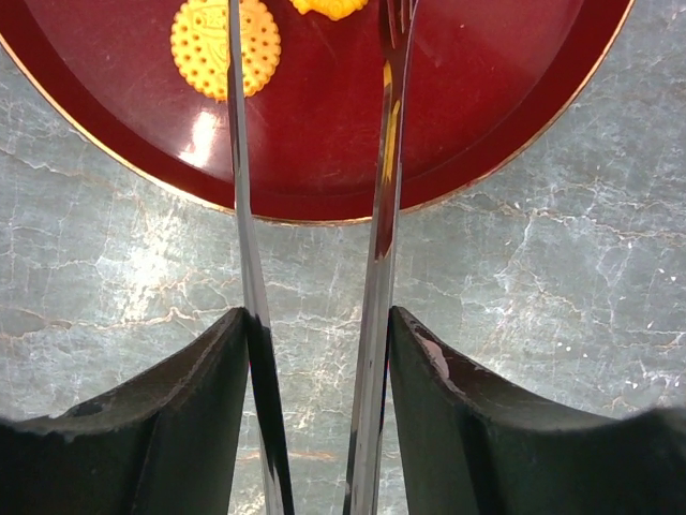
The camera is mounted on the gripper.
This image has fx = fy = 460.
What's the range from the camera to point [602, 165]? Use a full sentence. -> Point [602, 165] lies at roughly 26.6 cm from the camera.
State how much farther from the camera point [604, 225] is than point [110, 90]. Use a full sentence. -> The range offset of point [604, 225] beyond point [110, 90] is 6.5 cm.
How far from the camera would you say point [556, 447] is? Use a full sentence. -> Relative to the camera, point [556, 447] sits at a depth of 4.6 cm.
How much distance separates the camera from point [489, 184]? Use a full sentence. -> Point [489, 184] appears at a camera distance of 25.8 cm.
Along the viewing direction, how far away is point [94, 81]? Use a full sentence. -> Measured from the camera, point [94, 81] is 20.9 cm away.
